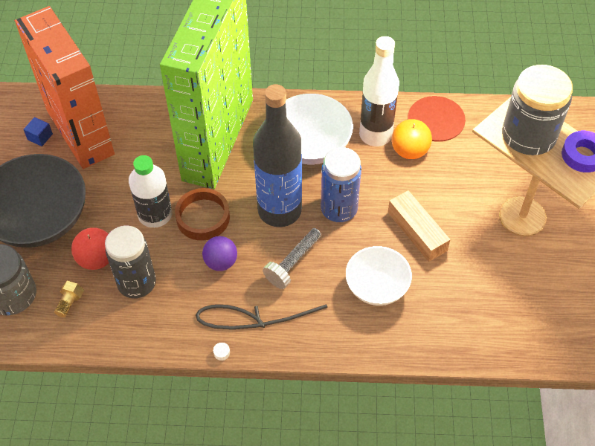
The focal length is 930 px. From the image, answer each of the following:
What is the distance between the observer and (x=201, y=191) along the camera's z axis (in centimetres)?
158.2

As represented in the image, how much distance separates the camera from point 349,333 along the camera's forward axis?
146.1 centimetres

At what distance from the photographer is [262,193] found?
1.504 meters

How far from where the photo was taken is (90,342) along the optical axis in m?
1.455

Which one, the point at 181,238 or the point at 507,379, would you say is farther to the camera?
the point at 181,238

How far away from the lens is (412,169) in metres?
1.636

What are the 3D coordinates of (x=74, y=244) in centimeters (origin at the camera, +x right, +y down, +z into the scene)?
(-35.9, 3.5, 149.1)

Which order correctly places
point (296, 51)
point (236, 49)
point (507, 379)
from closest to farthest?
point (507, 379) → point (236, 49) → point (296, 51)

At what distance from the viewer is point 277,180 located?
4.778 ft

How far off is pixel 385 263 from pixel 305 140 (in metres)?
0.293

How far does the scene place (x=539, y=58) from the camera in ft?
9.492

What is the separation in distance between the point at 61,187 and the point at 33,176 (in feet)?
0.169

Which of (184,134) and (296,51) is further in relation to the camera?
(296,51)

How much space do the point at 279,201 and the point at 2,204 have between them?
47.7 centimetres

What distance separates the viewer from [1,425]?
224.6cm

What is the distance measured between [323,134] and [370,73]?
176 mm

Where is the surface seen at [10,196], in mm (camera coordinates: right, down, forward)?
(-491, -45, 1587)
